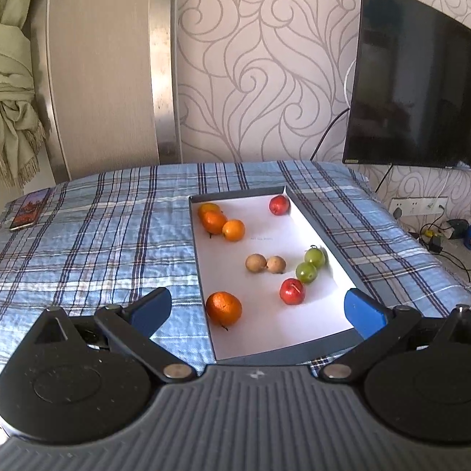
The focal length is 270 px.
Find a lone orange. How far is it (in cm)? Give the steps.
Position in the image: (223, 308)
Endpoints: (208, 296), (237, 320)
Apparent size = sqrt((237 - 208)^2 + (320 - 296)^2) = 38 px
Real size ≈ 3.8 cm
Depth = focal length * real size / apparent size = 270 * 3.8 / 38 = 27.0 cm
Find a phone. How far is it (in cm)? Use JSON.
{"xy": [29, 212], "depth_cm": 45.0}
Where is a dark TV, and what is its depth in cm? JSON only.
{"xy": [430, 101], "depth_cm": 63.9}
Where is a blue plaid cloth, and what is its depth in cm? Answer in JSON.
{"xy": [96, 254], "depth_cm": 37.2}
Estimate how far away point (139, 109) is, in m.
0.578
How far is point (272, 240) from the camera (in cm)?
41.1
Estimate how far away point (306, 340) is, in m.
0.269
